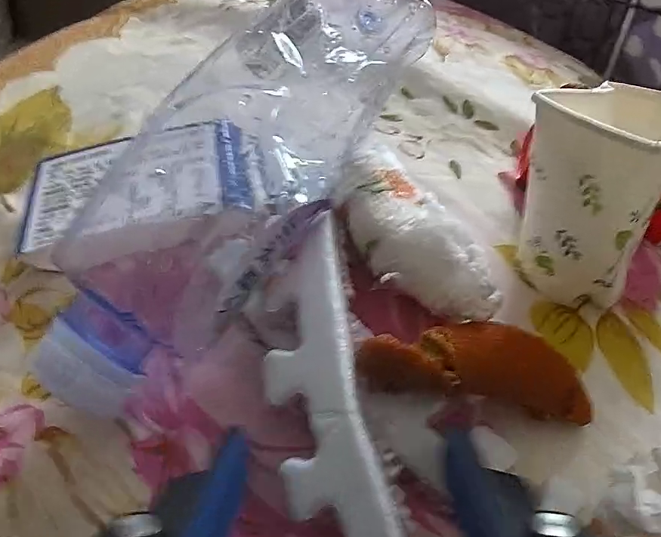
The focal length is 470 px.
The surface at (179,408) lies at a distance from the surface at (138,300) of about 4 centimetres.
As far as I can tell, the surface at (12,303) is 15 centimetres from the camera.
In the real scene, the surface at (312,146) and the surface at (343,81) are separated by 3 centimetres, point to point.
Between the surface at (63,66) and the surface at (138,300), the more distant from the lens is the surface at (63,66).
Looking through the camera, the surface at (312,146) is about 13 centimetres away.
As far as I can tell, the surface at (360,109) is 15 centimetres from the camera.
The camera's distance to the surface at (343,81) comes out to 14 centimetres.
